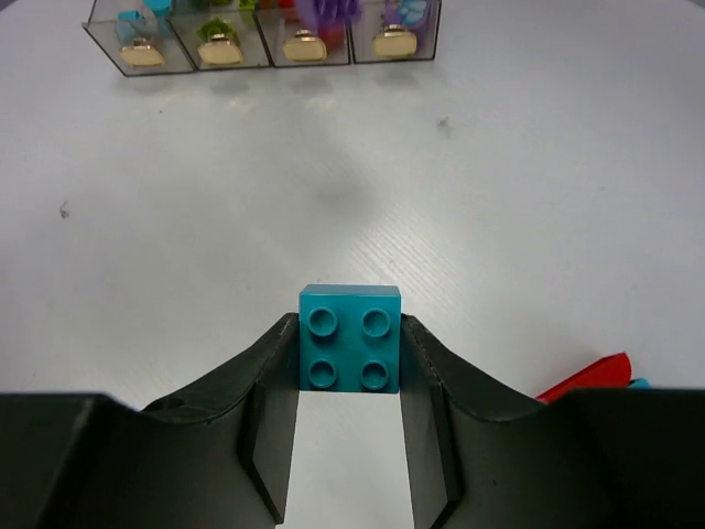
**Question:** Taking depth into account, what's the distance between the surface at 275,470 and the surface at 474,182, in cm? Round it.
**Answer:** 32

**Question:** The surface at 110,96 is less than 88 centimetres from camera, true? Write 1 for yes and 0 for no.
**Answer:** 1

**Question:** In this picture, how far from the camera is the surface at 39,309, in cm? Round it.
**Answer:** 37

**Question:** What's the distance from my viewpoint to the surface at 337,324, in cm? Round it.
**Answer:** 13

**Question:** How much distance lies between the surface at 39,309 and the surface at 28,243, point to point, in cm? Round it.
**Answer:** 7

